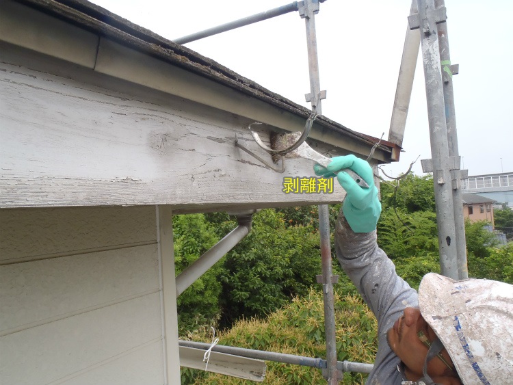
Q1. Which lies at the greater depth: the eyeglasses at <429, 345> or the scaffolding pipe at <278, 357>?
A1. the scaffolding pipe

Q2. Which lies at the greater depth: the point at <159, 286> or the point at <4, 314>?
A2. the point at <159, 286>

Q3. Which lies at the greater depth: the green rubber glove at <356, 195> or the point at <456, 264>?
A3. the point at <456, 264>

Q4. Distance, the green rubber glove at <356, 195> to the scaffolding pipe at <278, 357>? Give it in centimeters.
A4. 134.3 centimeters

Q5. How far is it from the point at <456, 264> over to the eyeglasses at <429, 345>? Give it in centimeters.
A5. 54.9 centimeters

Q6. Distance of the point at <68, 111> from the lens? Give it in centimeters.
A6. 77.3 centimeters

Q7. How distant is the point at <68, 111> from the point at <159, 286>? Give it in centimeters.
A7. 61.3 centimeters

